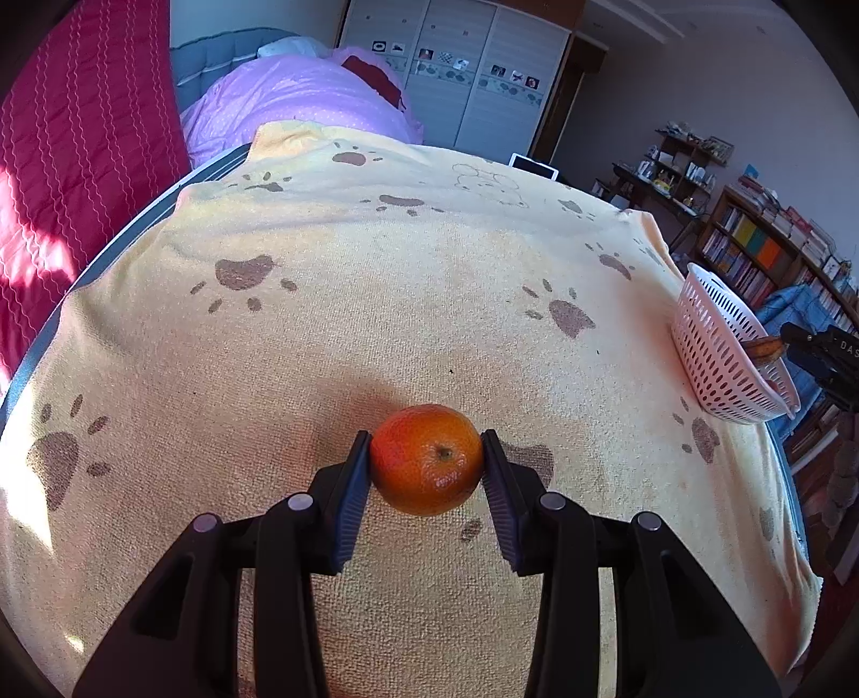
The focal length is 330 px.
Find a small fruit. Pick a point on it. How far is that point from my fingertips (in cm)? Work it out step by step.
Where the fingertips would meet: pixel (425, 441), depth ≈ 13.1 cm
Small fruit: pixel (428, 449), depth ≈ 9.8 cm
Forward = object depth − fingertip depth = 9.8 − 13.1 = -3.3 cm
Right of the fingertips ≈ 0.1 cm
Down from the fingertips ≈ -0.6 cm
Distance = √(forward² + right² + down²) = √((-3.3)² + 0.1² + (-0.6)²) = 3.4 cm
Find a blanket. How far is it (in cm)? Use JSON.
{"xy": [353, 277], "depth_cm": 20.7}
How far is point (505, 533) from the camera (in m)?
0.074
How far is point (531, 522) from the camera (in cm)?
7.1
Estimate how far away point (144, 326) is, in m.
0.141
